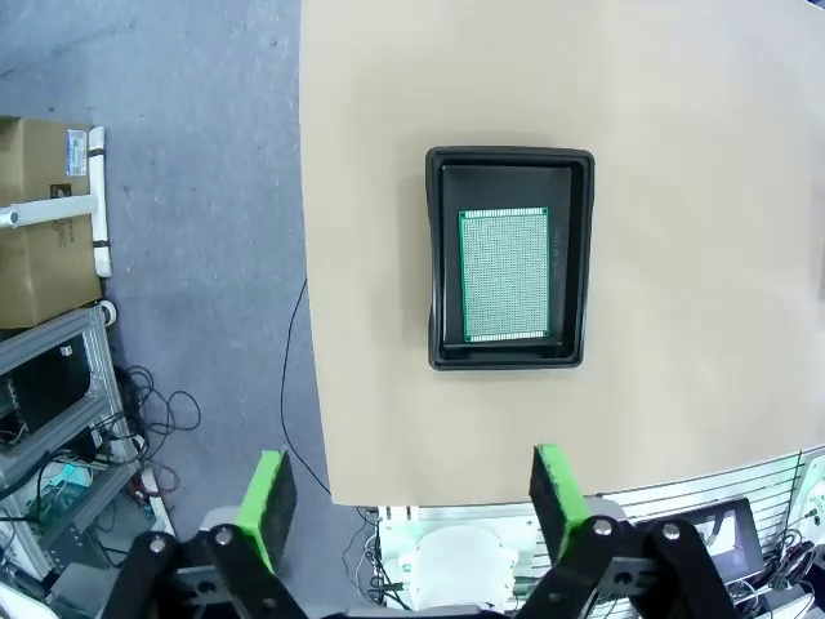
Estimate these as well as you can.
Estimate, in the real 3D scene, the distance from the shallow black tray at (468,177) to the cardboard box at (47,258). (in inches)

50in

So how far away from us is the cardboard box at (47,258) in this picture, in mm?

1026mm

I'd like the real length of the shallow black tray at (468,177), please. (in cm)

19cm

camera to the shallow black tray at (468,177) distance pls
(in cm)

38cm

